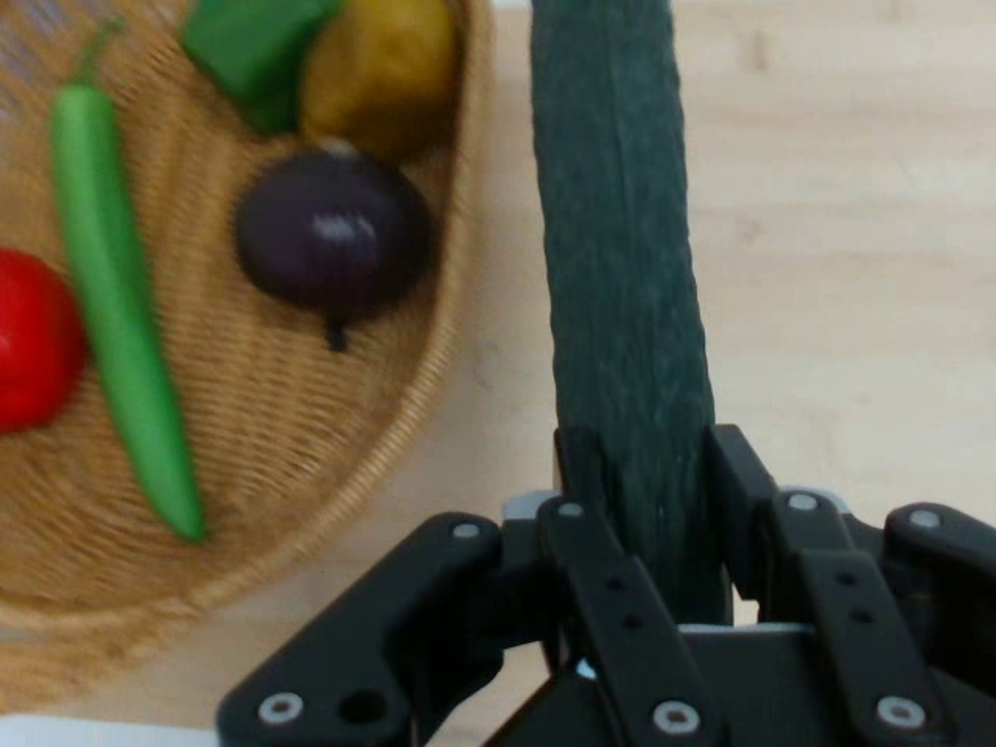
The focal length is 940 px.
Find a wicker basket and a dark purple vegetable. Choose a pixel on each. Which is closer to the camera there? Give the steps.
Wicker basket: at (299, 427), depth ~ 41.3 cm
Dark purple vegetable: at (333, 229), depth ~ 35.9 cm
Comparison: 35.9 < 41.3
Answer: dark purple vegetable
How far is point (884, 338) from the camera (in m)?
0.396
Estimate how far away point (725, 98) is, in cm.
44.6
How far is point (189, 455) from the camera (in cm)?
40.2
